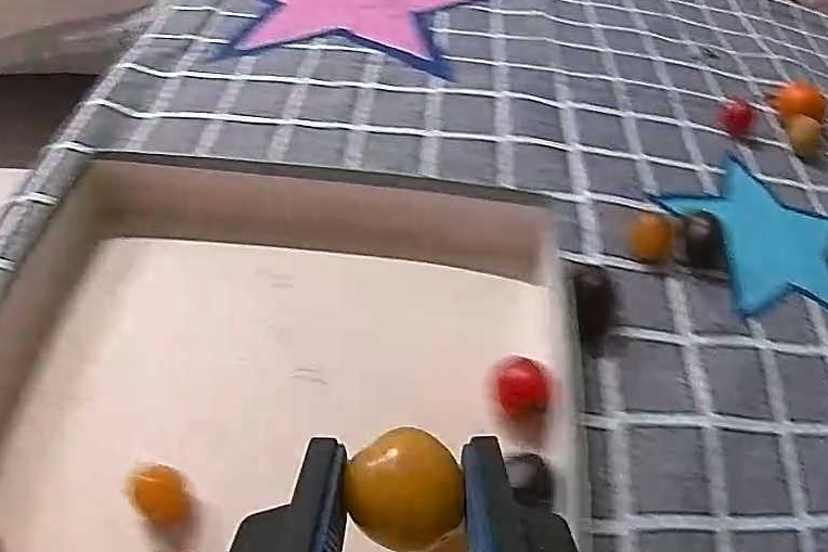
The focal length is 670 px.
> left or right: which way does the yellow fruit located at (400,482) go to reach the small orange located at (159,496)?
(1) left
(2) right
(1) left
> Judging by depth from the camera, is the yellow fruit located at (400,482) closer or farther than the small orange located at (159,496)?
(1) farther
(2) closer
(2) closer
> Is the yellow fruit located at (400,482) skinnier than 0.4 in?
(1) Yes
(2) No
(2) No
